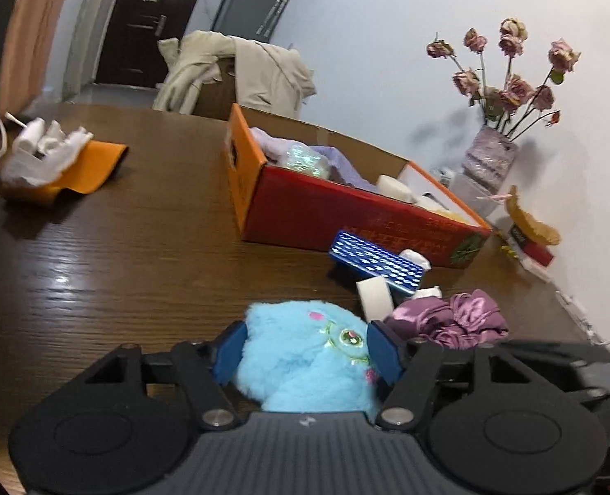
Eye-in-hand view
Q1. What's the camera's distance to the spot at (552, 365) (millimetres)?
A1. 115 mm

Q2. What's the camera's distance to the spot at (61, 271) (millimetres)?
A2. 153 mm

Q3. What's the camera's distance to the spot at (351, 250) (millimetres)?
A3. 235 mm

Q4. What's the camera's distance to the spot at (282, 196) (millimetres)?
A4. 236 mm

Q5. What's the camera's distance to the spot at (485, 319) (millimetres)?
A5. 216 mm

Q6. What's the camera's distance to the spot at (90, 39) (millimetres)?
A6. 2375 mm

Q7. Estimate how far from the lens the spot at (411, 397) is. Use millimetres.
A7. 66 mm

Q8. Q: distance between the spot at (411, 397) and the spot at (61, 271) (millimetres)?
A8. 205 mm

